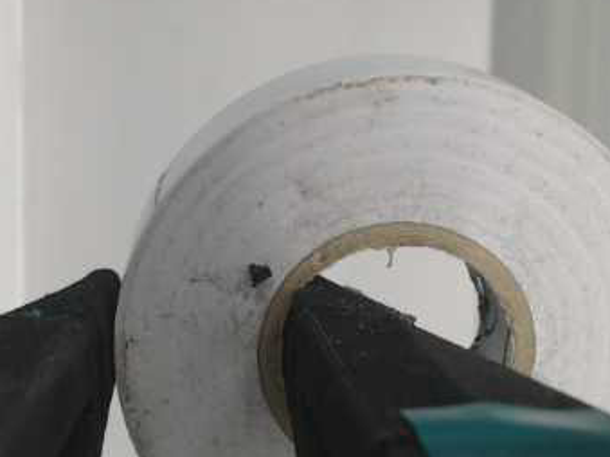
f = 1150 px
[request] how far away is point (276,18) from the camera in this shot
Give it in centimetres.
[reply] About 38.3 centimetres.
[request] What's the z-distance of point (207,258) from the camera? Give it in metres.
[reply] About 0.131 metres.
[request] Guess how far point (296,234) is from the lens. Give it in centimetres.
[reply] About 13.0 centimetres.
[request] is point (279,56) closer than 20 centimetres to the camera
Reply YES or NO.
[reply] NO.
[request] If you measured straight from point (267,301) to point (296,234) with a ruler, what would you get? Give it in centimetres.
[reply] About 0.9 centimetres.
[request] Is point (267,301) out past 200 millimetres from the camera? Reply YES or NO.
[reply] NO.
